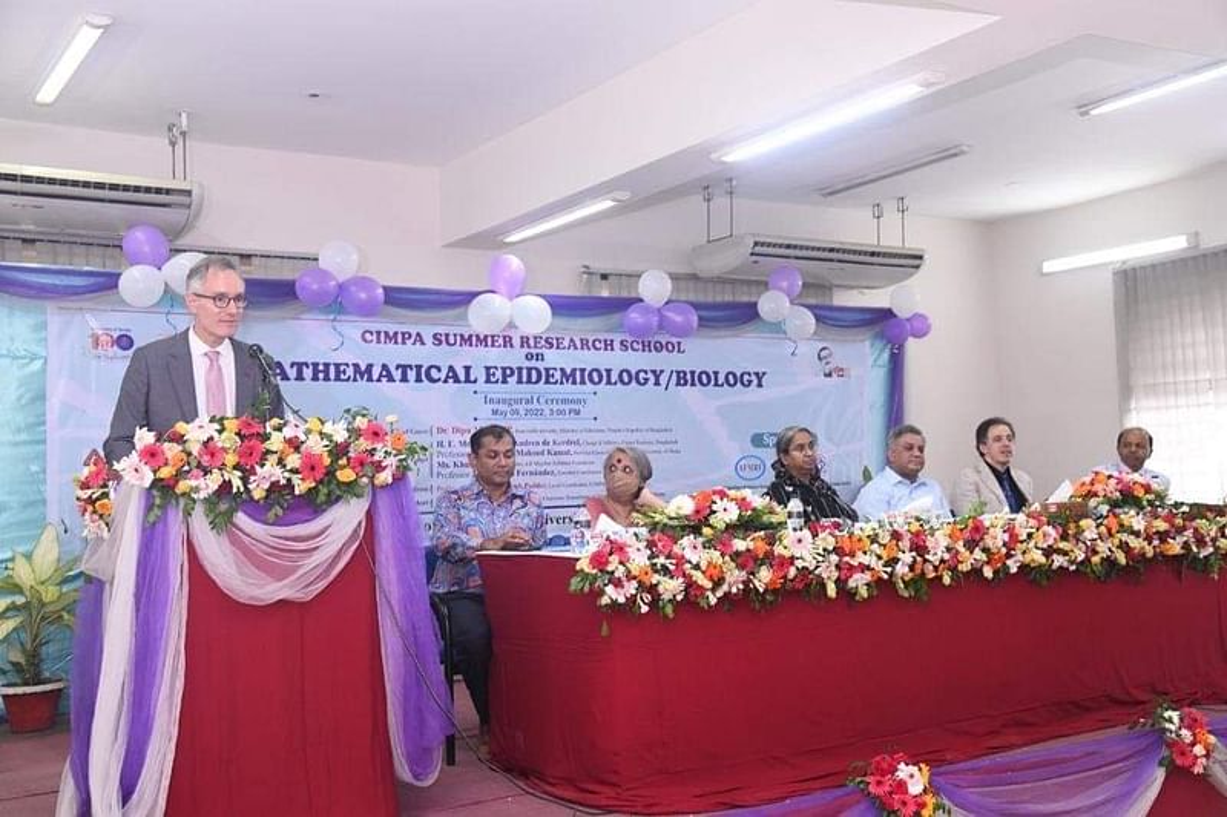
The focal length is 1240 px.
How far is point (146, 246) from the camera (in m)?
6.35
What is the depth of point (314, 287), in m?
6.81
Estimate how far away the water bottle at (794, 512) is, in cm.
464.1
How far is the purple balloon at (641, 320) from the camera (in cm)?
789.8
